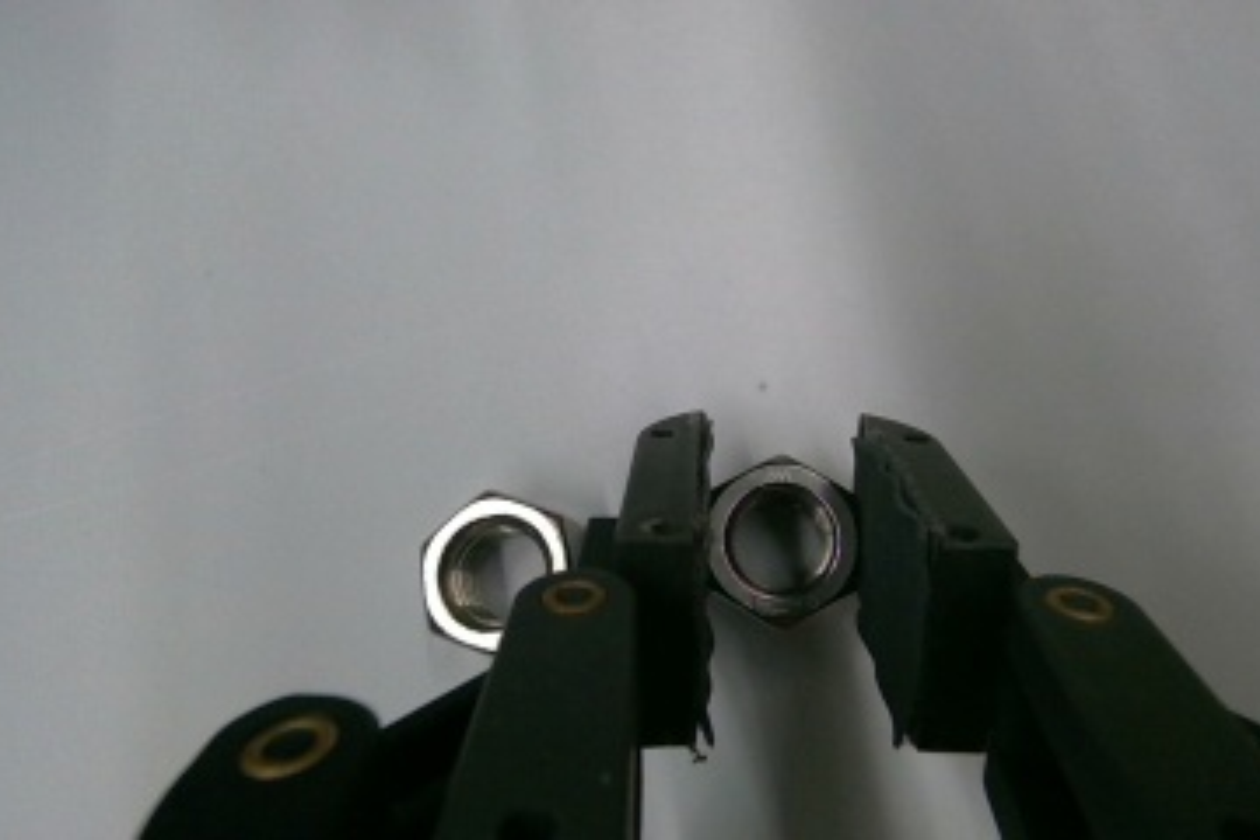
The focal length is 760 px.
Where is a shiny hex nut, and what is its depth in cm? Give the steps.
Position in the image: (782, 491)
Edges: (784, 456), (784, 624)
Size in pixels = 624 - 456 = 168 px
Actual size ≈ 2.0 cm
Depth = focal length · actual size / size in pixels = 760 · 2.0 / 168 = 9.0 cm
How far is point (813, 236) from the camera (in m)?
0.128
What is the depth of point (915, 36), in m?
0.139
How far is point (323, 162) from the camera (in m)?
0.136
